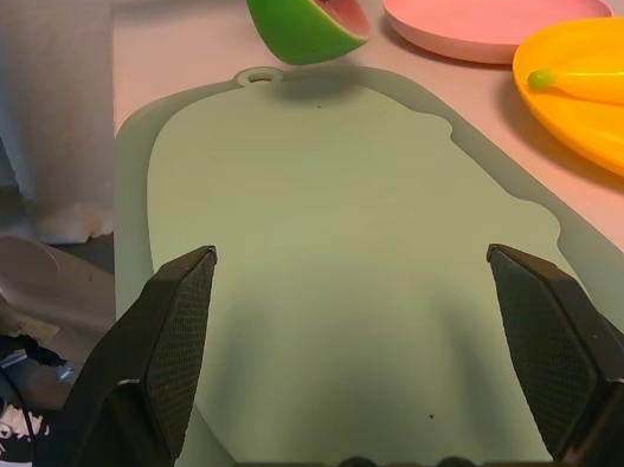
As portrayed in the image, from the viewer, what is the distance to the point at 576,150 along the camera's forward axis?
0.800ft

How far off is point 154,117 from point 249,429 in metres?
0.21

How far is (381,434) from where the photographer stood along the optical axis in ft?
0.47

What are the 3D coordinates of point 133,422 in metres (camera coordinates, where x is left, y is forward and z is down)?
(0.031, 0.080, 0.033)

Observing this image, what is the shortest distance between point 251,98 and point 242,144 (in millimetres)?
55

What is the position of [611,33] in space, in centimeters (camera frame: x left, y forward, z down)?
(-20.3, 31.2, -13.6)

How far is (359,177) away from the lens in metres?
0.24

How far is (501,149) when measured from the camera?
0.842 ft

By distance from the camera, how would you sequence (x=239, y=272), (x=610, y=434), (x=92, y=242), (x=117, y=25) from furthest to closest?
(x=92, y=242) → (x=117, y=25) → (x=239, y=272) → (x=610, y=434)

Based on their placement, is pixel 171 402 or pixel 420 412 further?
pixel 420 412

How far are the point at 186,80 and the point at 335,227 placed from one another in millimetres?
189

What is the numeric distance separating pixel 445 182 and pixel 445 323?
8.7cm

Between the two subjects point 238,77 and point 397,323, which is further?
point 238,77

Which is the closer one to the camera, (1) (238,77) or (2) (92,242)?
(1) (238,77)

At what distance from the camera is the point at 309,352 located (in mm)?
167

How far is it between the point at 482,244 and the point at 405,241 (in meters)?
0.03

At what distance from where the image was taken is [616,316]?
175 millimetres

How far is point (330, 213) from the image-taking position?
0.22m

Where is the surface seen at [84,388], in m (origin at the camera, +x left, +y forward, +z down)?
(0.037, 0.076, 0.025)

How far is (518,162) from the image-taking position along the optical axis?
0.839ft

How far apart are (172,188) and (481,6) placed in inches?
13.38

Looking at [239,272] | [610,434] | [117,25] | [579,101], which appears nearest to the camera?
[610,434]

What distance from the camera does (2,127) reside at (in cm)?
95.7
